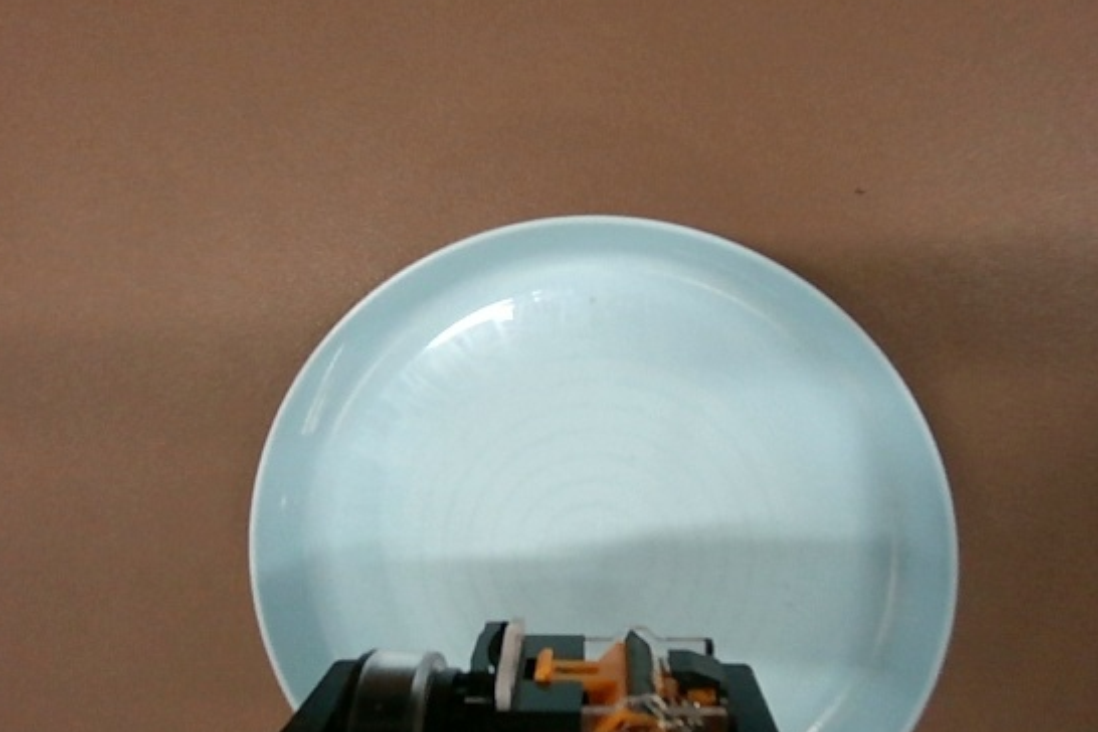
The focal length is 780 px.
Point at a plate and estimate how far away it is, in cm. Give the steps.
Location: (604, 427)
Endpoints: (270, 438), (951, 521)
Size in the image = √((951 − 270)² + (521 − 438)²) = 686 px
Real size ≈ 17.8 cm
Distance = focal length × real size ÷ size in the image = 780 × 17.8 ÷ 686 = 20.2 cm
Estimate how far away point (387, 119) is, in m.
0.208
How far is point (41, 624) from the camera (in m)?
0.243
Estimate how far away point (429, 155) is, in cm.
20.9
